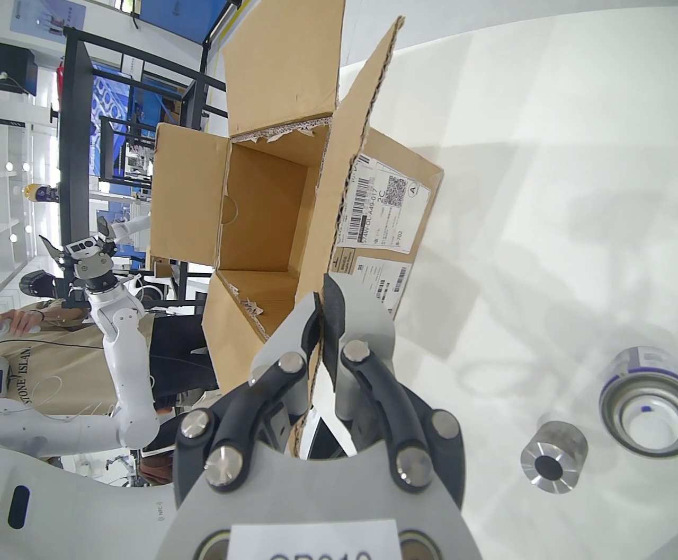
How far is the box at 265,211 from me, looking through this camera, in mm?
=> 478 millimeters
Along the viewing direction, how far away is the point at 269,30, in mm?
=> 243 millimeters
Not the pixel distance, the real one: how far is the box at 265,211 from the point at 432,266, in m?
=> 0.32 meters
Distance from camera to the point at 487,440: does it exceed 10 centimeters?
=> Yes
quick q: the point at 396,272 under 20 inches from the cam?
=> Yes
